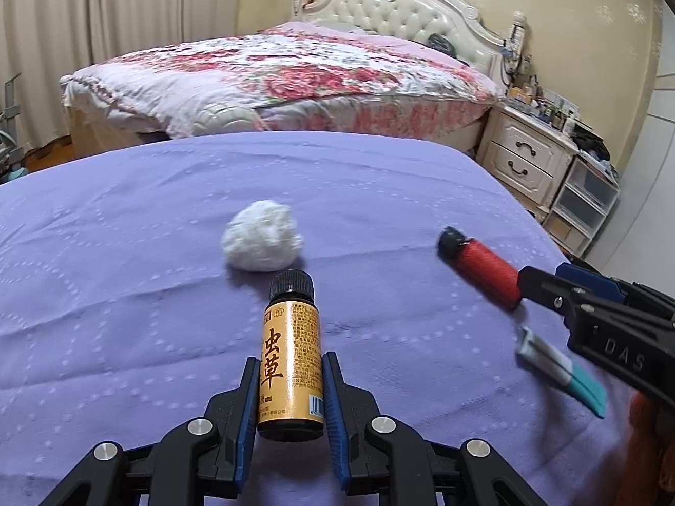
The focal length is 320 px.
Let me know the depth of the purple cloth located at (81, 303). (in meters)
about 0.158 m
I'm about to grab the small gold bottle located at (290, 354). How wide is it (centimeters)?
about 2.2 cm
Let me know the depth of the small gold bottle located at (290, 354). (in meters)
about 0.109 m
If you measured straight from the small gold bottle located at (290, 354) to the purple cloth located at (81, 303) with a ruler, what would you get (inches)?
about 5.3 in
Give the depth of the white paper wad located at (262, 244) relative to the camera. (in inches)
about 6.2 in
